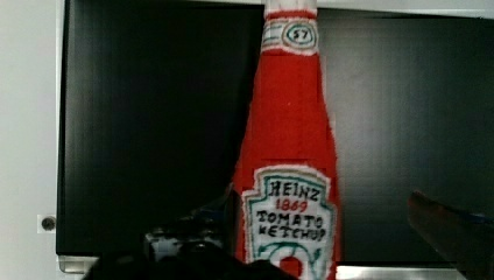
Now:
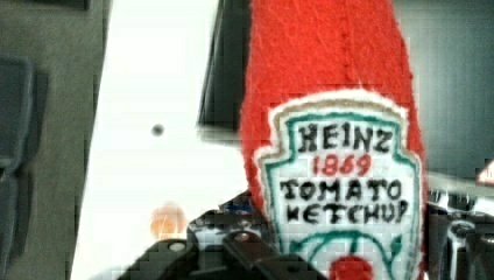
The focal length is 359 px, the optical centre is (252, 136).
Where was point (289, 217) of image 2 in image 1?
moved
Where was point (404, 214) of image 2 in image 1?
moved
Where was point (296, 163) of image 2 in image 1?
moved
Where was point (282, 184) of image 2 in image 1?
moved
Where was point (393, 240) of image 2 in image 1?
moved
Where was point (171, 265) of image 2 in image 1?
on the gripper
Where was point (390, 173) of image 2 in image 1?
moved
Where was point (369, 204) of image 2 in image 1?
moved
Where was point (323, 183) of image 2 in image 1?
moved
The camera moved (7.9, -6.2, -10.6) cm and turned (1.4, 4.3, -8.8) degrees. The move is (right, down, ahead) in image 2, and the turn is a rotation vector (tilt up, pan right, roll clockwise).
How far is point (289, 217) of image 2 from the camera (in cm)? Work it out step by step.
Match in image 1: it moved, so can't triangulate
Estimated depth ~ 11.5 cm
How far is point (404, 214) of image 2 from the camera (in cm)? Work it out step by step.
Match in image 1: it moved, so can't triangulate
Estimated depth ~ 11.8 cm
